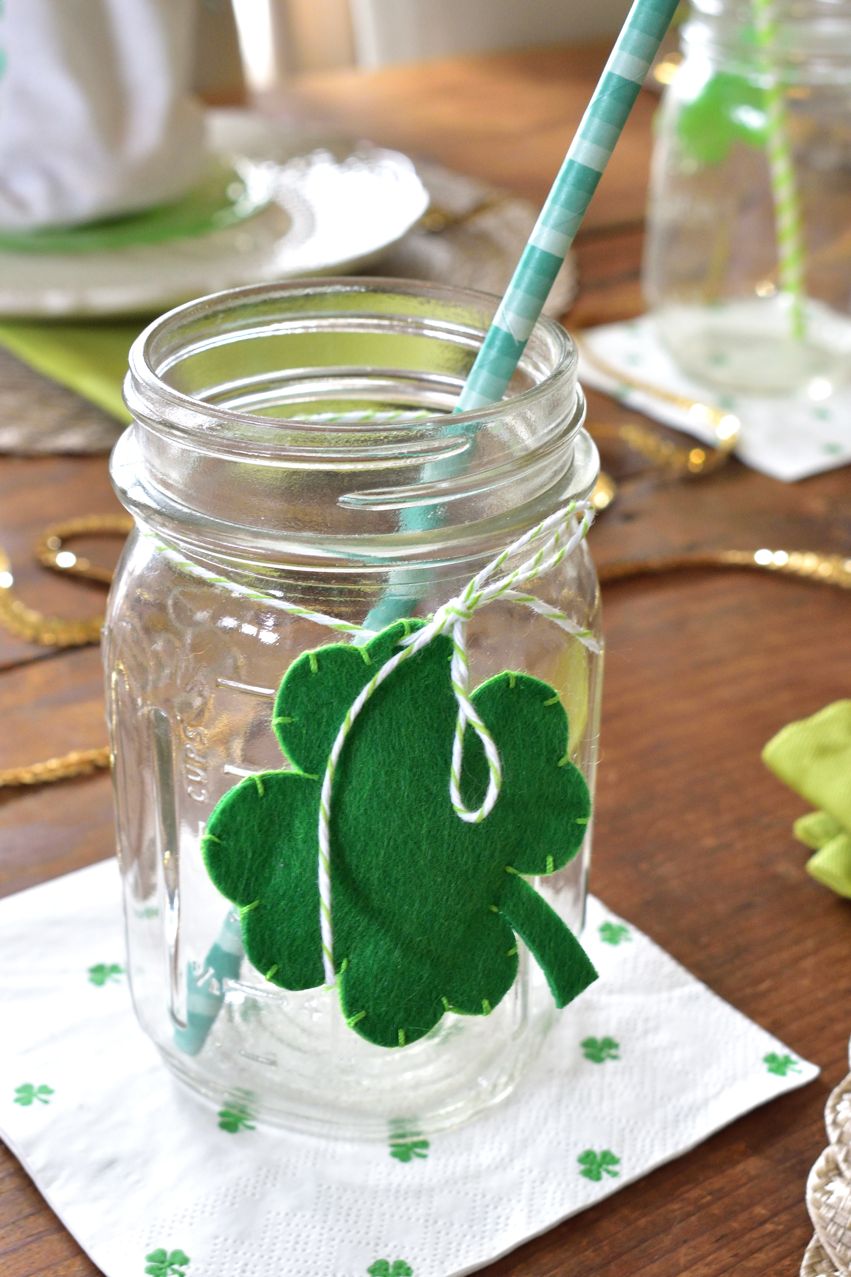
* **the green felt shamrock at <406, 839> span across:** 6 centimeters
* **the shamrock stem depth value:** 31 centimeters
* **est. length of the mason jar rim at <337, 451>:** 7 centimeters
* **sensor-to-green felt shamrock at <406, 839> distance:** 30 centimeters
